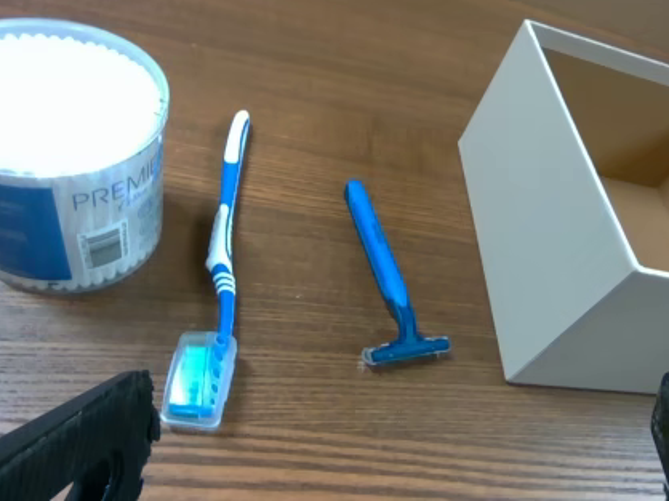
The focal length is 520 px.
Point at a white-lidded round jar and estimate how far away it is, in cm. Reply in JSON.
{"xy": [31, 95], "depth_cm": 18.5}
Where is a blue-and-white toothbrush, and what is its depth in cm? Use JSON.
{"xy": [202, 370], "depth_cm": 20.9}
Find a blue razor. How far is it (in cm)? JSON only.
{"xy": [412, 346], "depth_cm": 25.1}
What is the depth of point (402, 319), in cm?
25.6
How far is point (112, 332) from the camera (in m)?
0.217
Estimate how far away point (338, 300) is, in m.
0.264
